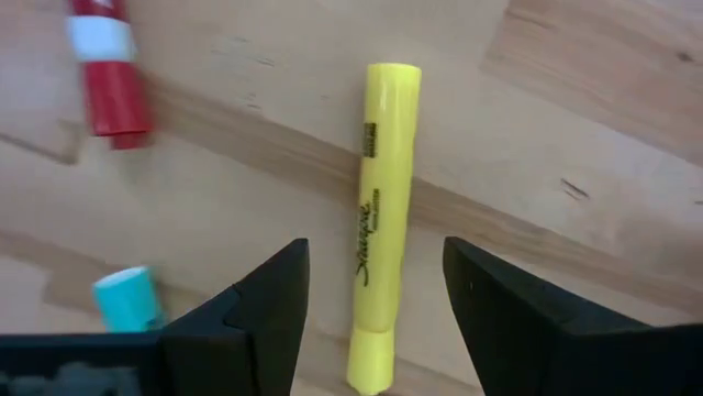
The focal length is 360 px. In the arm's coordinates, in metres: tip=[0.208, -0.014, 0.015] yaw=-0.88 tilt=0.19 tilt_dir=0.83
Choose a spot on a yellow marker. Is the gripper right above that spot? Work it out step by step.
Yellow marker: pixel (378, 220)
Spot straight below the gripper: (381, 238)
Gap right in the image: about -0.001 m
Gap up in the image: about 0.007 m
Image right, in the arm's axes = (cos(yaw), sin(yaw)) = (cos(-0.88), sin(-0.88)) = (0.637, -0.771)
Image up, in the arm's axes = (-sin(yaw), cos(yaw)) = (0.771, 0.637)
Move = gap right * image right + gap up * image up = -0.001 * (0.637, -0.771) + 0.007 * (0.771, 0.637) = (0.005, 0.005) m
Target = tip + move = (0.208, -0.014) + (0.005, 0.005) = (0.213, -0.009) m
Distance to move = sqrt(0.005^2 + 0.005^2) = 0.007 m
Lined up (within 0.02 m)? 0.007 < 0.02, so yes
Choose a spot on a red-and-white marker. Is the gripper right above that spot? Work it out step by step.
Red-and-white marker: pixel (104, 66)
Spot straight below the gripper: (381, 238)
Gap right in the image: about -0.091 m
Gap up in the image: about 0.058 m
Image right, in the arm's axes = (cos(yaw), sin(yaw)) = (cos(-0.88), sin(-0.88)) = (0.637, -0.771)
Image up, in the arm's axes = (-sin(yaw), cos(yaw)) = (0.771, 0.637)
Move = gap right * image right + gap up * image up = -0.091 * (0.637, -0.771) + 0.058 * (0.771, 0.637) = (-0.013, 0.107) m
Target = tip + move = (0.208, -0.014) + (-0.013, 0.107) = (0.195, 0.093) m
Distance to move = sqrt((-0.013)^2 + 0.107^2) = 0.108 m
Lined up (within 0.02 m)? 0.108 >= 0.02, so no
